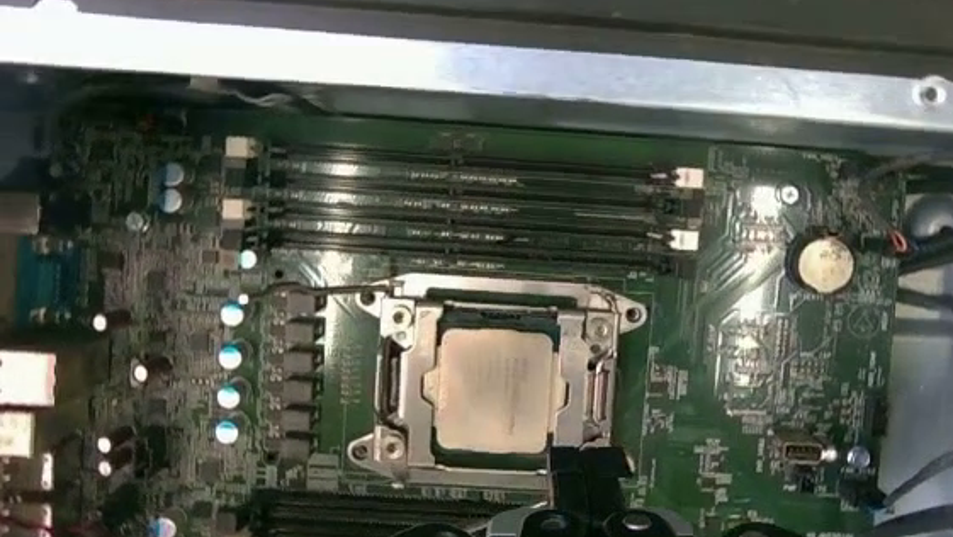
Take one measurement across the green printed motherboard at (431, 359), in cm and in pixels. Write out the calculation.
True size ~ 28.5 cm
Opposite edges: (109, 363), (889, 355)
Apparent size = sqrt((889 - 109)**2 + (363 - 355)**2) = 780 px
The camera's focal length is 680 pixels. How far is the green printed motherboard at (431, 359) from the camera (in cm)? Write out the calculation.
Depth = focal length * true size / apparent size = 680 * 28.5 / 780 = 24.8 cm
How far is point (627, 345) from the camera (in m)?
0.25
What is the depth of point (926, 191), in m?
0.26
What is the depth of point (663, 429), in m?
0.25
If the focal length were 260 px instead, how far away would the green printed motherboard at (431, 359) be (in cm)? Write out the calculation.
Depth = focal length * true size / apparent size = 260 * 28.5 / 780 = 9.5 cm
